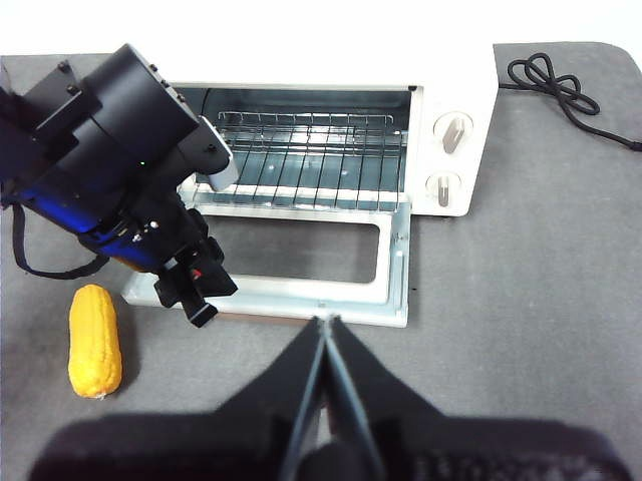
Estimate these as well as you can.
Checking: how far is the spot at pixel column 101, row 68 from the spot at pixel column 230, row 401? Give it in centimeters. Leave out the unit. 26.5
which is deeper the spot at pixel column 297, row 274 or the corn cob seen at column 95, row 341 spot at pixel column 297, row 274
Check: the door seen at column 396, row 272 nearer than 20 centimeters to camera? Nope.
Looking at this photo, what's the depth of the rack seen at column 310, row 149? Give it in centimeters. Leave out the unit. 61.7
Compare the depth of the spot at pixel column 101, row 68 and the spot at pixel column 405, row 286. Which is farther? spot at pixel column 405, row 286
